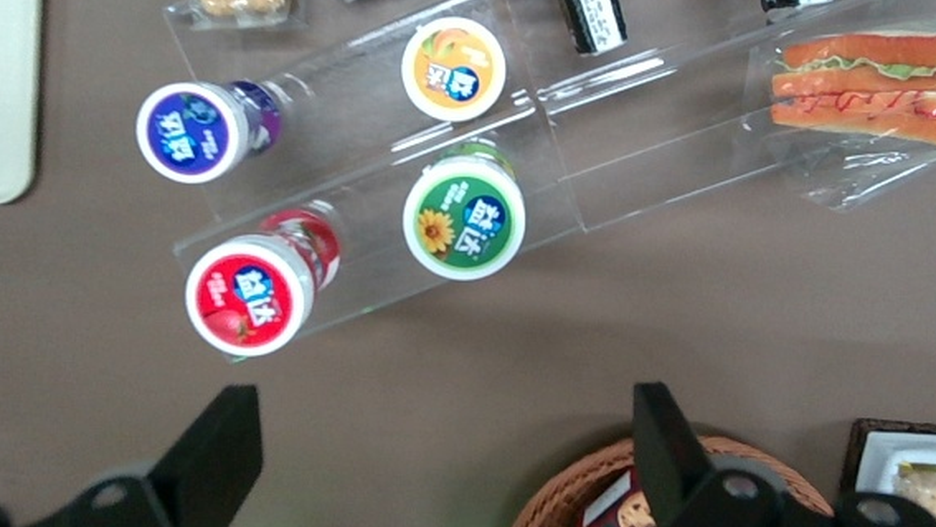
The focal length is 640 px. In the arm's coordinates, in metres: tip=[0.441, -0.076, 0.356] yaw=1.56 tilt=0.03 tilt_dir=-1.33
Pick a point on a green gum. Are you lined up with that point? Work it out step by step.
Green gum: at (468, 213)
Going straight down, the gripper lands at: (480, 249)
Offset right in the picture ≈ -0.005 m
Offset up in the picture ≈ 0.016 m
Picture right, in the arm's axes = (cos(yaw), sin(yaw)) = (cos(1.56), sin(1.56)) = (0.011, 1.000)
Picture up, in the arm's axes = (-sin(yaw), cos(yaw)) = (-1.000, 0.011)
Move = offset right * picture right + offset up * picture up = -0.005 * (0.011, 1.000) + 0.016 * (-1.000, 0.011) = (-0.016, -0.005) m
New position = tip + move = (0.441, -0.076) + (-0.016, -0.005) = (0.425, -0.081) m
Length of the move = sqrt((-0.016)^2 + (-0.005)^2) = 0.017 m
Lined up (within 0.02 m)? 0.017 < 0.02, so yes
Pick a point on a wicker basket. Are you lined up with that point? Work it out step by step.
Wicker basket: at (619, 501)
Going straight down, the gripper lands at: (480, 249)
Offset right in the picture ≈ 0.091 m
Offset up in the picture ≈ -0.243 m
Picture right, in the arm's axes = (cos(yaw), sin(yaw)) = (cos(1.56), sin(1.56)) = (0.011, 1.000)
Picture up, in the arm's axes = (-sin(yaw), cos(yaw)) = (-1.000, 0.011)
Move = offset right * picture right + offset up * picture up = 0.091 * (0.011, 1.000) + (-0.243) * (-1.000, 0.011) = (0.244, 0.088) m
New position = tip + move = (0.441, -0.076) + (0.244, 0.088) = (0.685, 0.012) m
Length of the move = sqrt(0.244^2 + 0.088^2) = 0.259 m
Lined up (within 0.02 m)? 0.259 >= 0.02, so no
